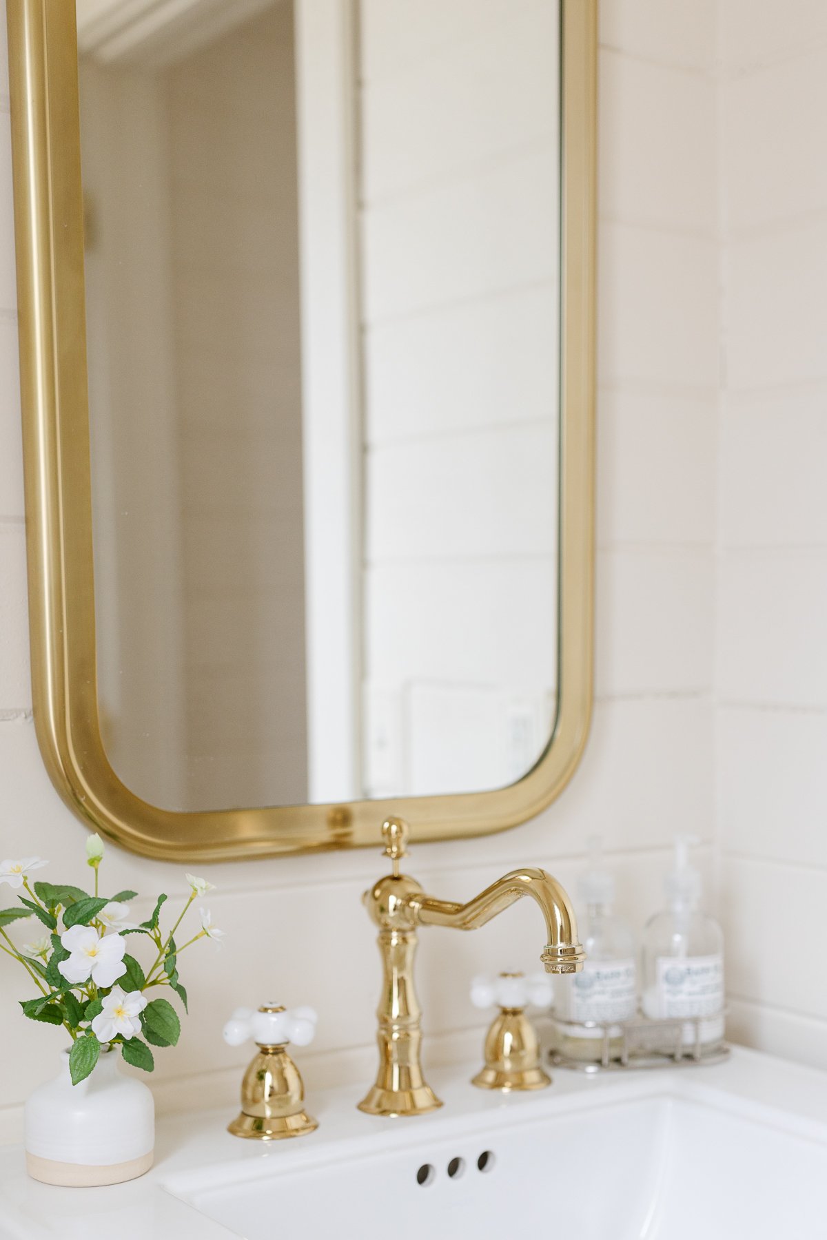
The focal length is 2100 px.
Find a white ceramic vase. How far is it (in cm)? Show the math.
Position in the image: (89, 1128)
Opposite edges: (26, 1154), (151, 1100)
Span in the image = √((151 − 26)² + (1154 − 1100)²) = 136 px
True span ≈ 9.1 cm
Depth = focal length × true span ÷ span in the image = 2100 × 9.1 ÷ 136 = 140.5 cm
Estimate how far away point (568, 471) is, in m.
1.689
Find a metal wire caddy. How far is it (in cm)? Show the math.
Position in the image: (644, 1044)
Opposite edges: (549, 1052), (724, 1041)
Span in the image = √((724 − 549)² + (1052 − 1041)²) = 175 px
True span ≈ 13.7 cm
Depth = focal length × true span ÷ span in the image = 2100 × 13.7 ÷ 175 = 164.4 cm
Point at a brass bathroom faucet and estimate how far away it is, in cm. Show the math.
Position in the image: (401, 950)
Opposite edges: (358, 1103), (512, 871)
Span in the image = √((512 − 358)² + (1103 − 871)²) = 278 px
True span ≈ 20.5 cm
Depth = focal length × true span ÷ span in the image = 2100 × 20.5 ÷ 278 = 154.9 cm
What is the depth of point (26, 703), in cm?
147.1
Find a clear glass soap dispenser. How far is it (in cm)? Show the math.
Position in the image: (599, 970)
Opposite edges: (589, 1061), (599, 838)
Span in the image = √((599 − 589)² + (1061 − 838)²) = 223 px
True span ≈ 17.5 cm
Depth = focal length × true span ÷ span in the image = 2100 × 17.5 ÷ 223 = 164.8 cm
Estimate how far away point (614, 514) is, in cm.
173.3
